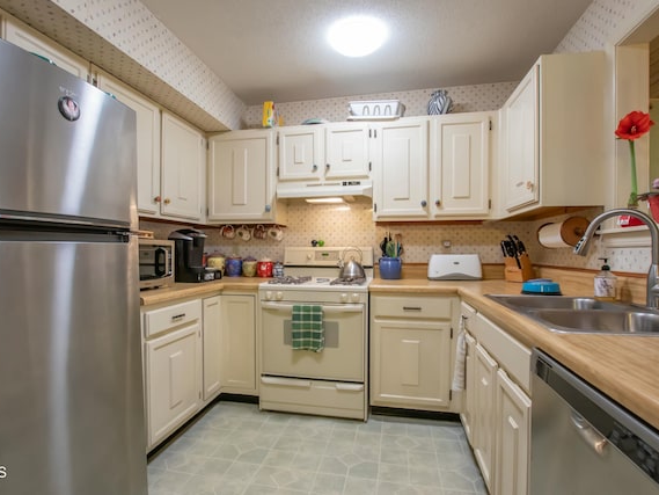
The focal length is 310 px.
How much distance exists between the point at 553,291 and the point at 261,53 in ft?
7.26

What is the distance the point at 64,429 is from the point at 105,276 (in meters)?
0.45

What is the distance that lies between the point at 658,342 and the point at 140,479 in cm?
171

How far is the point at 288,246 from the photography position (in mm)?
2756

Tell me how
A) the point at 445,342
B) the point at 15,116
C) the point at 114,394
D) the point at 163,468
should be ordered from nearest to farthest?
the point at 15,116 → the point at 114,394 → the point at 163,468 → the point at 445,342

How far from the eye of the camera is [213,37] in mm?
1893

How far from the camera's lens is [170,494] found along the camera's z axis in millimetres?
1375

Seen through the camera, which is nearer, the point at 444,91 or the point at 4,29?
the point at 4,29

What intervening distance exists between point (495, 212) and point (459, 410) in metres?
1.33

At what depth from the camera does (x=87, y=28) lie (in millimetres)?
1269

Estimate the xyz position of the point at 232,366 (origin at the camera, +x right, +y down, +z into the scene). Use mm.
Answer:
(-687, 837, 2177)

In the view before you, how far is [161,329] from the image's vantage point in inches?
62.8

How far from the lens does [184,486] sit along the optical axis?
1426 mm

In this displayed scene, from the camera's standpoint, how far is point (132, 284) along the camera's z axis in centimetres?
113

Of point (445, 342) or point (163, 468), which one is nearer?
point (163, 468)

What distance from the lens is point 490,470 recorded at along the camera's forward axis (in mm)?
1288

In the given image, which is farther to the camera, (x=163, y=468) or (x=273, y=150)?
(x=273, y=150)

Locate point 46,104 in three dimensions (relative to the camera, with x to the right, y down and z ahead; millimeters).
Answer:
(-764, -385, 816)

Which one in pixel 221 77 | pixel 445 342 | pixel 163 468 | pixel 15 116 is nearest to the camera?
pixel 15 116

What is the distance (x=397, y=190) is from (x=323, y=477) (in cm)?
182

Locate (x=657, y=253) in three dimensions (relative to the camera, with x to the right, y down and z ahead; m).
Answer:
(1.13, 0.02, 1.14)

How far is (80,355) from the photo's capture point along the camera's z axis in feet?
3.01

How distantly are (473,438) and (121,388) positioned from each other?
1.61 m
